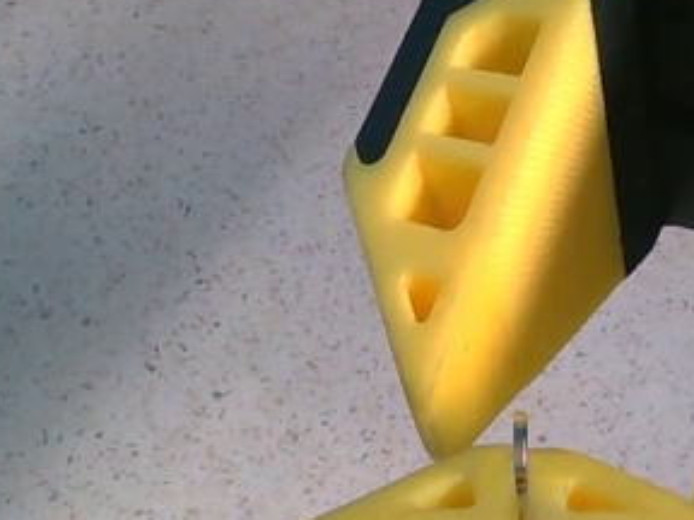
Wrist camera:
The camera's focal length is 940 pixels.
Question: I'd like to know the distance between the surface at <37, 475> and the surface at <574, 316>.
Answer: 30.9 cm

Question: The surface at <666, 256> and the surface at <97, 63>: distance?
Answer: 32.8 cm

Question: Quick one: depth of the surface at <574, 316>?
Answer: 14.4 cm

